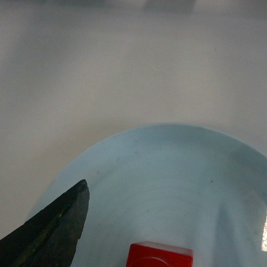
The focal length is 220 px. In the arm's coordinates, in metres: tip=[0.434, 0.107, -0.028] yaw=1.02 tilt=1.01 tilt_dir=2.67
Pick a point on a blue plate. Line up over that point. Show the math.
Blue plate: at (173, 166)
Spot straight below the gripper: (184, 209)
Offset right in the picture ~ -0.008 m
Offset up in the picture ~ 0.029 m
Picture right, in the arm's axes = (cos(yaw), sin(yaw)) = (cos(1.02), sin(1.02)) = (0.523, 0.852)
Picture up, in the arm's axes = (-sin(yaw), cos(yaw)) = (-0.852, 0.523)
Move = offset right * picture right + offset up * picture up = -0.008 * (0.523, 0.852) + 0.029 * (-0.852, 0.523) = (-0.029, 0.008) m
New position = tip + move = (0.434, 0.107) + (-0.029, 0.008) = (0.405, 0.115) m
Distance to move = sqrt((-0.029)**2 + 0.008**2) = 0.030 m
Lined up before the move (within 0.02 m)? 0.030 >= 0.02, so no
